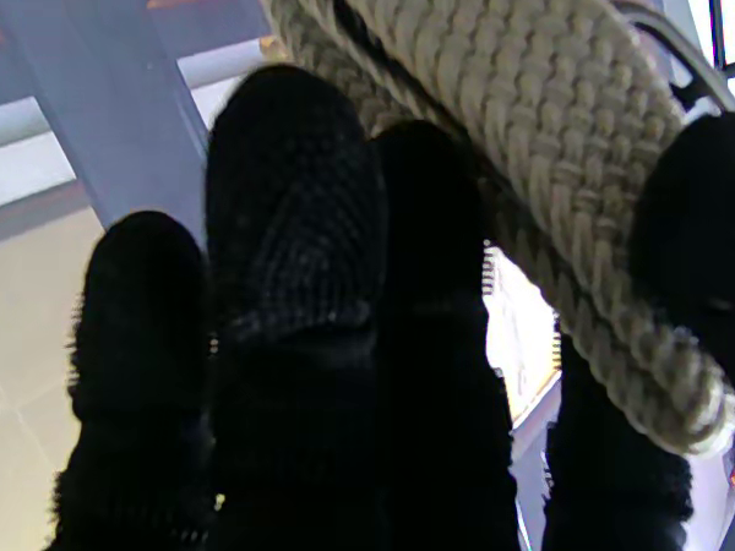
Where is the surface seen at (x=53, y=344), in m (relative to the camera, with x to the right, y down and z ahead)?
(-0.165, 0.037, 0.364)

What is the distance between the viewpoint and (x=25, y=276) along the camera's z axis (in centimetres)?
35.8

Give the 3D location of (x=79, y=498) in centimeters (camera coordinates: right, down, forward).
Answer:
(-4.3, 3.4, 10.3)

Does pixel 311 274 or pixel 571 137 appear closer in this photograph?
pixel 311 274

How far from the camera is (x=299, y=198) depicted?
2.77 inches

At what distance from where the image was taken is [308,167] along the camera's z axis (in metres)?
0.07

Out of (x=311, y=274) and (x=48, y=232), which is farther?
(x=48, y=232)

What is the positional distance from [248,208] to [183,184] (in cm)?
36.7

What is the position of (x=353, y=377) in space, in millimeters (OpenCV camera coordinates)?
(-1, 12, 77)

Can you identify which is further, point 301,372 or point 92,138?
point 92,138

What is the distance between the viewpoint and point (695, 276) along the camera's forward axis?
2.90 inches

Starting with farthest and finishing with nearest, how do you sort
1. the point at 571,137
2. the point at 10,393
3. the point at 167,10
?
the point at 167,10 → the point at 10,393 → the point at 571,137

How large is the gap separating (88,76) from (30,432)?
0.20 metres

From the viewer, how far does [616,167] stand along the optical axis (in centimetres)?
9.3

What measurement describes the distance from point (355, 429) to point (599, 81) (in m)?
0.06

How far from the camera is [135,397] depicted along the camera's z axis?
104 mm

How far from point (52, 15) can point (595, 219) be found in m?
0.37

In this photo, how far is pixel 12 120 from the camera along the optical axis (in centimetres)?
35.9

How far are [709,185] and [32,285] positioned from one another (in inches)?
13.97

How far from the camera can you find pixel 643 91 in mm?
94

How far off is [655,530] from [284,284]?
0.08m

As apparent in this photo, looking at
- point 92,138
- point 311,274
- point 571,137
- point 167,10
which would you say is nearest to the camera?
point 311,274

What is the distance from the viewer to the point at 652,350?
0.09 m
